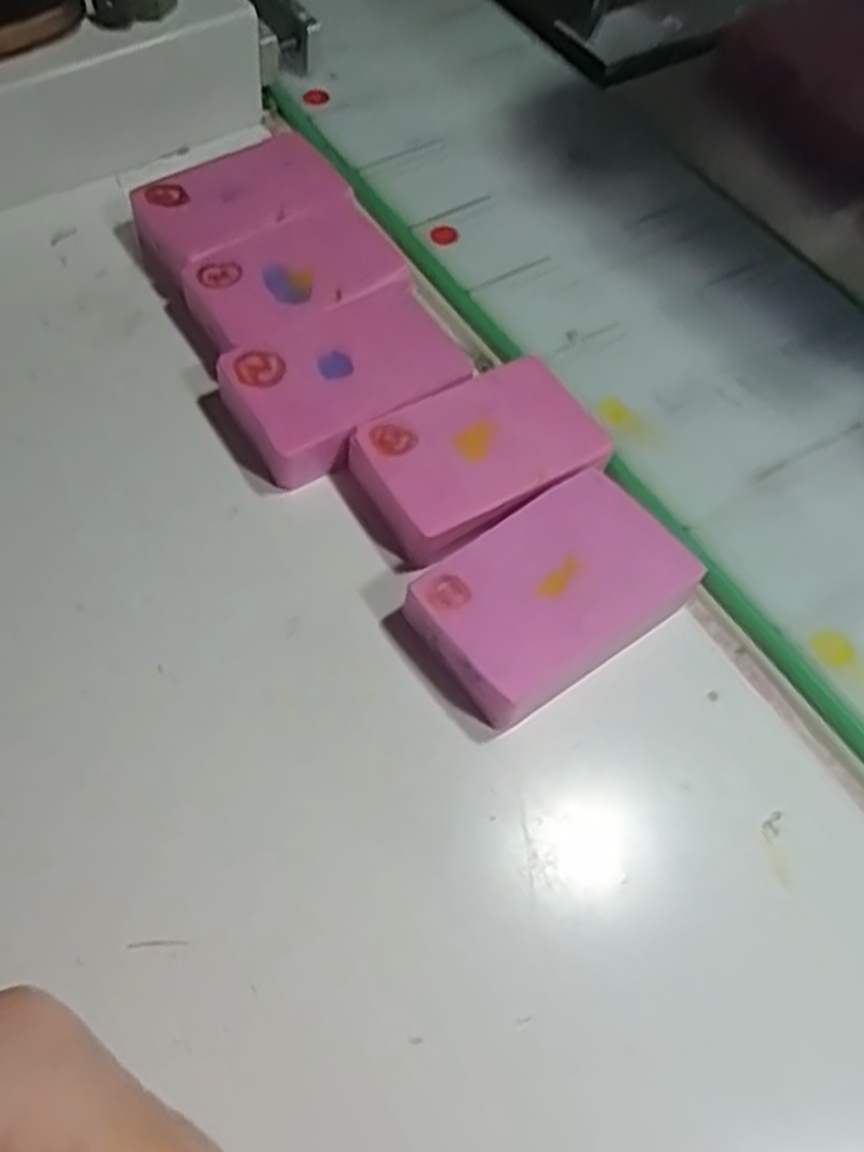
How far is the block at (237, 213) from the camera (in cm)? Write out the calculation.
Edges: (144, 250), (322, 155)
Real span ≈ 7.3 cm
Span in the image = √((322 − 144)² + (250 − 155)²) = 202 px
Focal length ≈ 900 px
Distance = focal length × real span ÷ span in the image = 900 × 7.3 ÷ 202 = 32.5 cm
